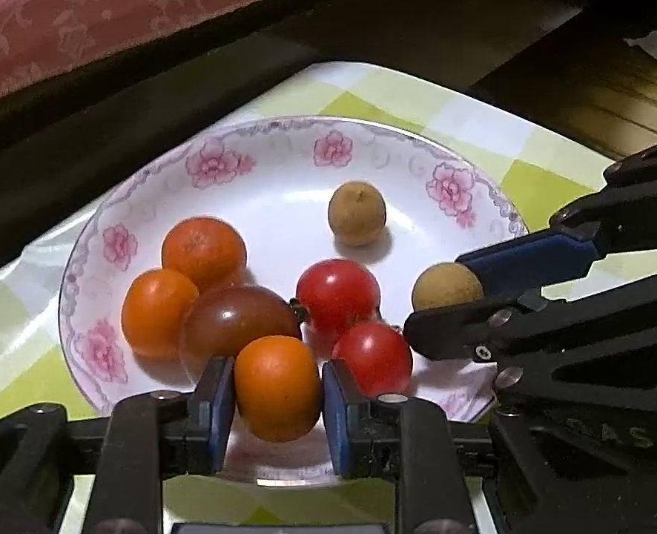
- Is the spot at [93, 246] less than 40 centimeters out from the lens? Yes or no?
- yes
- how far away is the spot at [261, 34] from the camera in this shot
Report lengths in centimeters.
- Close to 31.7 centimeters.
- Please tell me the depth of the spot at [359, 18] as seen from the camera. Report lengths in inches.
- Maybe 14.8 inches.
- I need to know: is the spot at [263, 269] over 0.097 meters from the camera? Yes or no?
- yes
